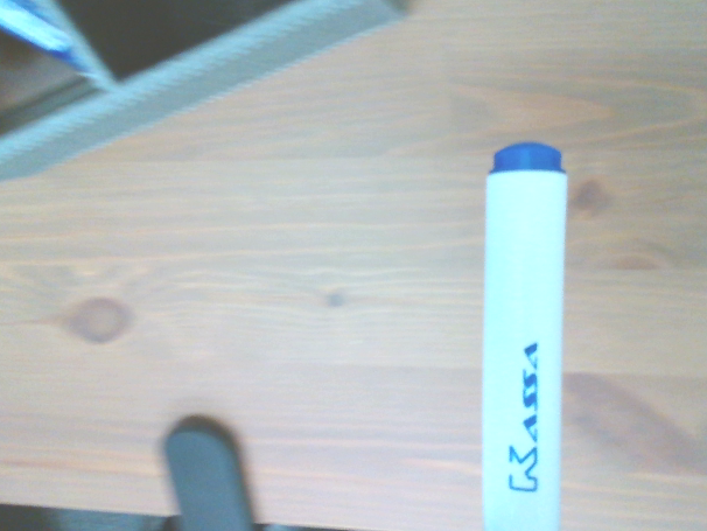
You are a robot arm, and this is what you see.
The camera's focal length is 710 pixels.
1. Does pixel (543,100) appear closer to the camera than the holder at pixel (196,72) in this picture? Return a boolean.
False
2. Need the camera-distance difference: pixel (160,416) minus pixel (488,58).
I'd say 7.5 centimeters.
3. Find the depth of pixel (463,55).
Roughly 26.4 centimeters from the viewpoint.
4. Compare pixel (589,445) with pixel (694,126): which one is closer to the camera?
Pixel (694,126) sits closer.
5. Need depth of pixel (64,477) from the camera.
Pixel (64,477) sits about 35.8 centimeters away.
